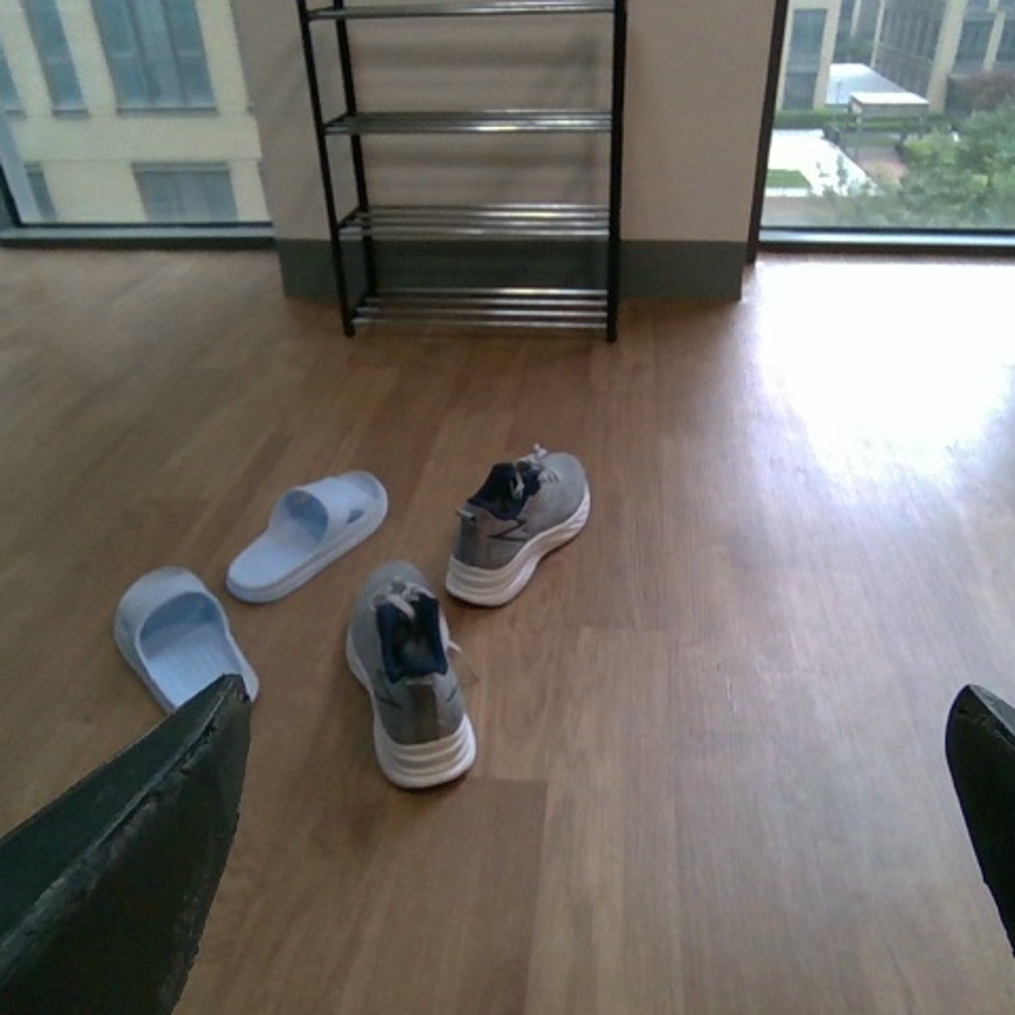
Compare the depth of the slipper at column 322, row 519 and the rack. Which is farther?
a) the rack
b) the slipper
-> a)
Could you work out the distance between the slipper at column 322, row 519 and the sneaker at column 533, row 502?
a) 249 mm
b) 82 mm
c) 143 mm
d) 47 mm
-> a)
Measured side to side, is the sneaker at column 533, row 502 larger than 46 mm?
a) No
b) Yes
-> b)
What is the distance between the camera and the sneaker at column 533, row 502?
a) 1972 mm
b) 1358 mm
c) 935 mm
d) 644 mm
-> c)
